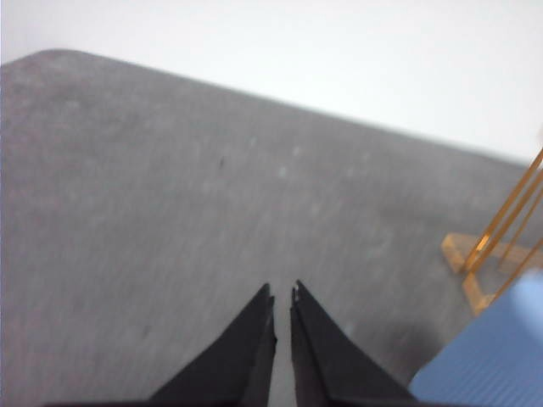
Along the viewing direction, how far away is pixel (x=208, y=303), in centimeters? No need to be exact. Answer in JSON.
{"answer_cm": 29}
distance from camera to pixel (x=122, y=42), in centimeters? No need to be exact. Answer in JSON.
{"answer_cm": 68}
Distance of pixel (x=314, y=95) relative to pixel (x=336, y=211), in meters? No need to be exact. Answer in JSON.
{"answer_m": 0.34}
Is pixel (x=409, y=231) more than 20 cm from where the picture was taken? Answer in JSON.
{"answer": true}
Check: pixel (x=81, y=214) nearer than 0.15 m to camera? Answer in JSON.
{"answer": false}
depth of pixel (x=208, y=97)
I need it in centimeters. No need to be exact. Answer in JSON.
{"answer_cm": 66}
